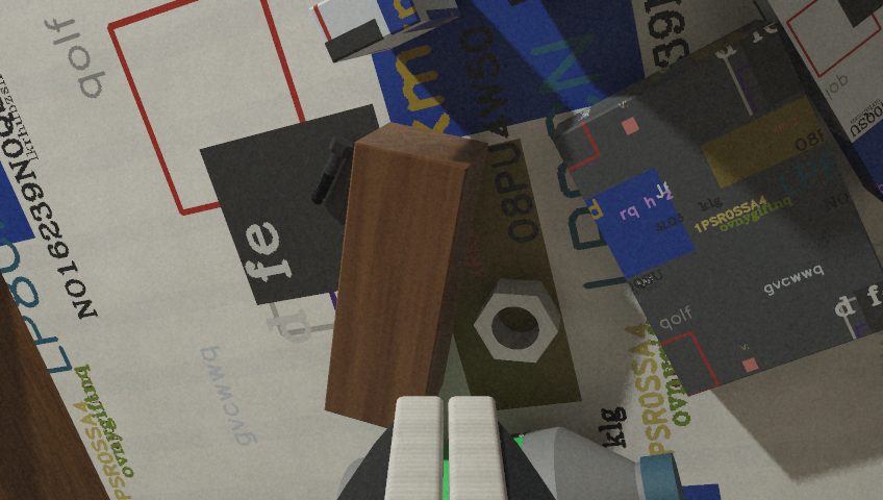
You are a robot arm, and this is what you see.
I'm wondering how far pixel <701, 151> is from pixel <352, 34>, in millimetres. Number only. 127
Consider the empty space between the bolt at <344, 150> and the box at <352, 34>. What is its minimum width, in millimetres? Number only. 44
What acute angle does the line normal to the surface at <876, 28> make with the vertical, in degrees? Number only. 29
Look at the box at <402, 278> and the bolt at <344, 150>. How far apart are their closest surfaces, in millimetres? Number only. 13
